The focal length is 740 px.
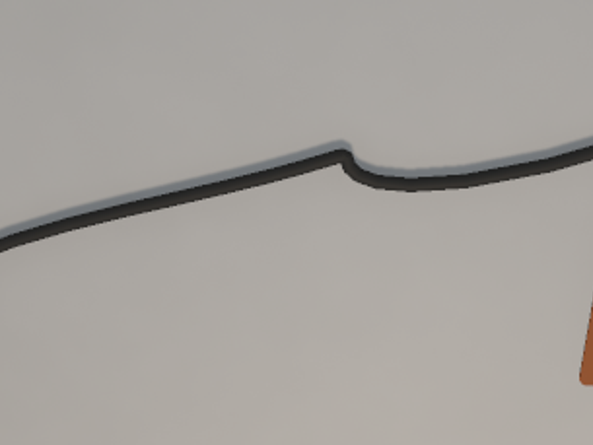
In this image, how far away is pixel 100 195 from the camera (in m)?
0.290

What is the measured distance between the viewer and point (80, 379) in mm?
317

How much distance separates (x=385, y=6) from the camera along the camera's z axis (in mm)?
258

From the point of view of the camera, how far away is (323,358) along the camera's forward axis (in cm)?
30.5

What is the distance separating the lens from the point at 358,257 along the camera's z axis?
29.0cm

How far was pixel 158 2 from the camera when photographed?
264mm

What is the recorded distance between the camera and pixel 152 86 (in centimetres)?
27.4

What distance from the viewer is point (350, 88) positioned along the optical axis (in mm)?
268

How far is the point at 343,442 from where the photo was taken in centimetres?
31.7

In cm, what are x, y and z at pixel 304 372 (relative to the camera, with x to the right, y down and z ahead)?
(0.3, 6.1, 30.8)
